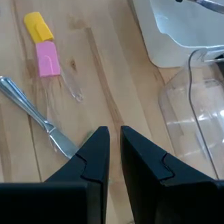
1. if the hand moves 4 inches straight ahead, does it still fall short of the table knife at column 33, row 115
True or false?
True.
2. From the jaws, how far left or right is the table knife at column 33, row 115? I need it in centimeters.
With respect to the gripper tips, the lateral displacement of the table knife at column 33, row 115 is 9.9 centimeters left.
